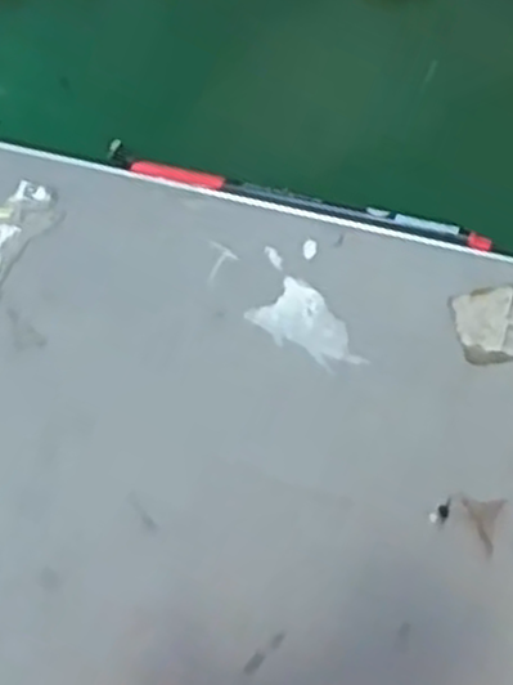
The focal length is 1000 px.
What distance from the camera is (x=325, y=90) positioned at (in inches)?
17.78

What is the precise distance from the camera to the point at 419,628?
331 millimetres

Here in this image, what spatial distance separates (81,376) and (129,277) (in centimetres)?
3.9

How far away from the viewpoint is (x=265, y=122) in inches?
17.71

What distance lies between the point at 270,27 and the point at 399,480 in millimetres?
219

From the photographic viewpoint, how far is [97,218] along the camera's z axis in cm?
37.7

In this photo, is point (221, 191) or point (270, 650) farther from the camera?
point (221, 191)

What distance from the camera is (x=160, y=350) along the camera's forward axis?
361 millimetres

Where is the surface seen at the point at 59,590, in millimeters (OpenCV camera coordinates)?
(-63, 80, 346)

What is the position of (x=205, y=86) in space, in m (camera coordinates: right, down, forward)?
(-0.023, -0.115, 0.443)

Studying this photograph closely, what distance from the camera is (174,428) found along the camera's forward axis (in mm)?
354

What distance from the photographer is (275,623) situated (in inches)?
13.22

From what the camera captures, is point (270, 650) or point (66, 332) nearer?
point (270, 650)

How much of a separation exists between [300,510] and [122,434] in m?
0.066

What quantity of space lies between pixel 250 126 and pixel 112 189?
0.096 metres

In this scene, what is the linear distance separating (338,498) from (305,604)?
3.5 cm

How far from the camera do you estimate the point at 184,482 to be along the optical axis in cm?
34.9

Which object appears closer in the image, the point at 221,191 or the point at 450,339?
the point at 450,339

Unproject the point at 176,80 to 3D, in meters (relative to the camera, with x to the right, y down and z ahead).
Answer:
(-0.036, -0.117, 0.440)

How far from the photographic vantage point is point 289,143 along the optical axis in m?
0.454

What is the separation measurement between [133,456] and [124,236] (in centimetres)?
8.1
